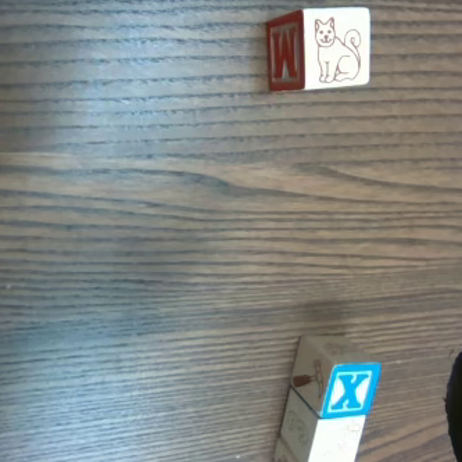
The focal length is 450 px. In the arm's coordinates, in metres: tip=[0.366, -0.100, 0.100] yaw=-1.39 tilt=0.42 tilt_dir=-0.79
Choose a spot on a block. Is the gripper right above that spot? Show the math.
Block: pixel (317, 36)
Where the gripper would land: (118, 241)
Offset right in the picture ≈ 0.072 m
Offset up in the picture ≈ 0.082 m
Picture right, in the arm's axes = (cos(yaw), sin(yaw)) = (cos(-1.39), sin(-1.39)) = (0.180, -0.984)
Picture up, in the arm's axes = (-sin(yaw), cos(yaw)) = (0.984, 0.180)
Move = offset right × picture right + offset up × picture up = 0.072 × (0.180, -0.984) + 0.082 × (0.984, 0.180) = (0.094, -0.056) m
Target = tip + move = (0.366, -0.100) + (0.094, -0.056) = (0.460, -0.156) m
Length of the move = √(0.094² + (-0.056)²) = 0.109 m
Lined up (within 0.02 m)? 0.109 ≥ 0.02, so no
